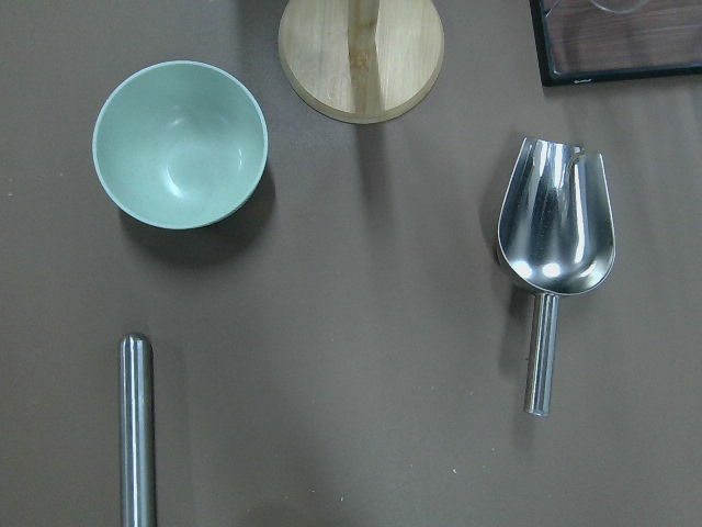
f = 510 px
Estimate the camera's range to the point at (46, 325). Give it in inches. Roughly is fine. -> ~17 inches
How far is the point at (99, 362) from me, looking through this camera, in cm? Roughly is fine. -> ~43 centimetres
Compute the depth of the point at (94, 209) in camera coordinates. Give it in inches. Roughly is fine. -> ~17 inches
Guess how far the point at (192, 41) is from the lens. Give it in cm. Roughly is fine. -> ~46 centimetres
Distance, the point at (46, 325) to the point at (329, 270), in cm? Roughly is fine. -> ~24 centimetres
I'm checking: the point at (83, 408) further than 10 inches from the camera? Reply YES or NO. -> YES
